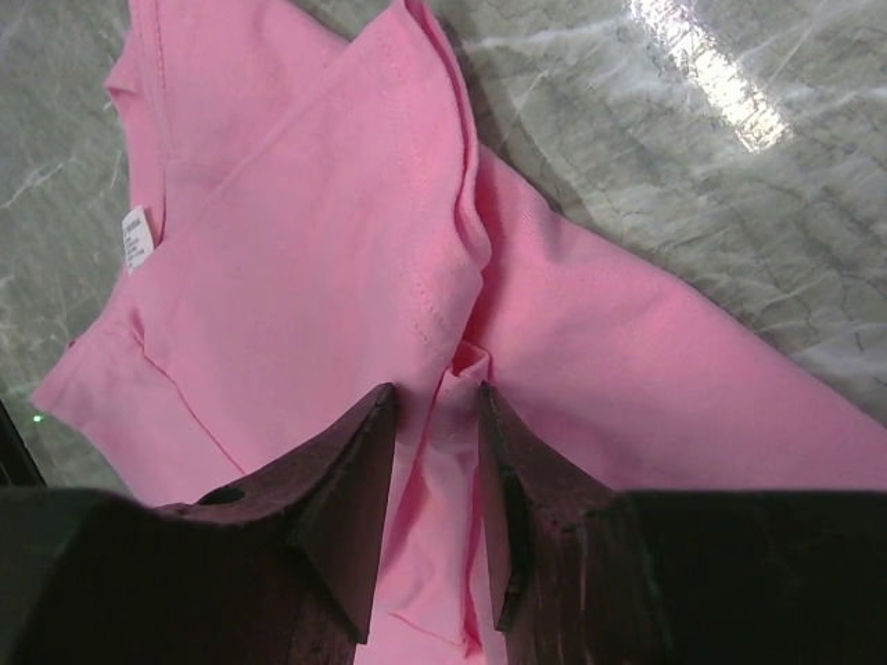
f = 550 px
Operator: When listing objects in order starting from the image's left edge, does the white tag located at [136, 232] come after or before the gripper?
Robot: before
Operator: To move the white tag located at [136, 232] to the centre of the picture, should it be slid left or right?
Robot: right
